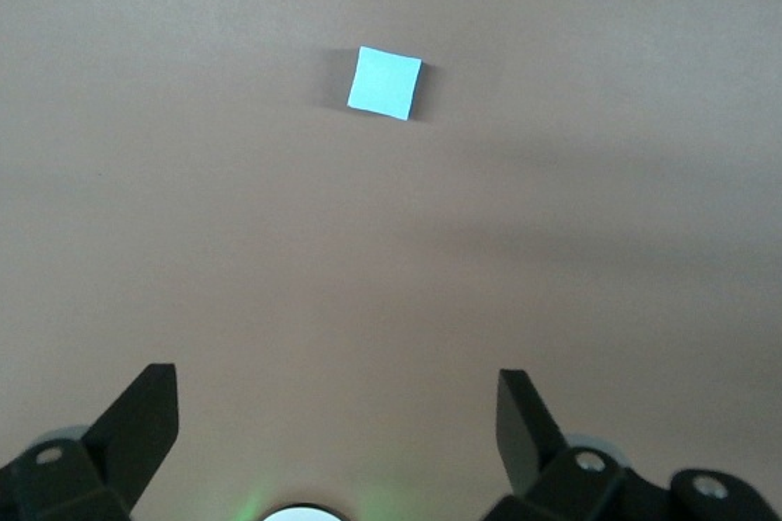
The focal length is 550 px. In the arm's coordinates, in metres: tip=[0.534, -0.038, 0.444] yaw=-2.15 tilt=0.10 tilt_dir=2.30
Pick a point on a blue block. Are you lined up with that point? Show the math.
Blue block: at (385, 82)
Spot straight below the gripper: (373, 175)
Error right in the image ≈ 0.015 m
Error up in the image ≈ 0.099 m
Image right, in the arm's axes = (cos(yaw), sin(yaw)) = (cos(-2.15), sin(-2.15)) = (-0.547, -0.837)
Image up, in the arm's axes = (-sin(yaw), cos(yaw)) = (0.837, -0.547)
Move = error right * image right + error up * image up = 0.015 * (-0.547, -0.837) + 0.099 * (0.837, -0.547) = (0.075, -0.067) m
Goal = tip + move = (0.534, -0.038) + (0.075, -0.067) = (0.609, -0.105) m
Length of the move = sqrt(0.075^2 + (-0.067)^2) = 0.101 m
Lined up (within 0.02 m)? 0.101 >= 0.02, so no
